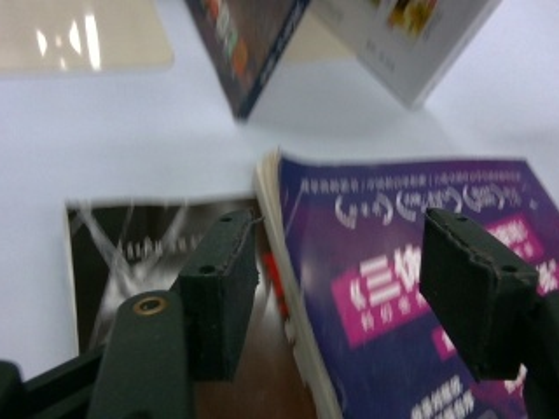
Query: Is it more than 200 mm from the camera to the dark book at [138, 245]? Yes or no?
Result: no
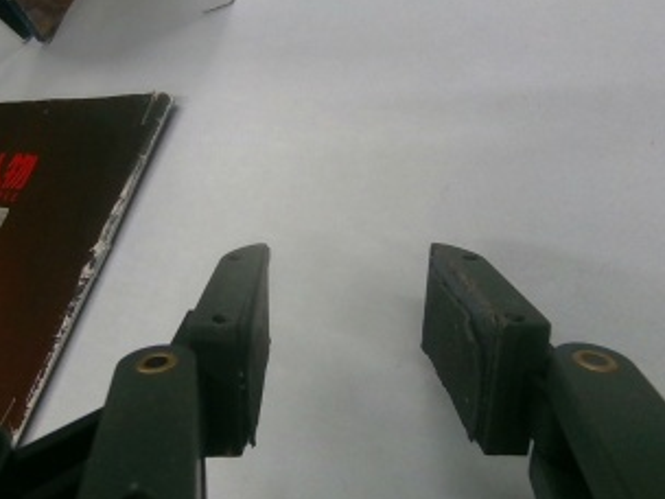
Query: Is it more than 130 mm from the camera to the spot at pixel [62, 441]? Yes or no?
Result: no
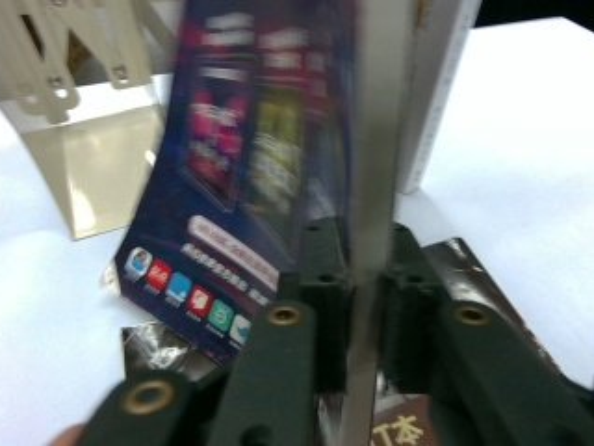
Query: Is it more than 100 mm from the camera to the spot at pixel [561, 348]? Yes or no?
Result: yes
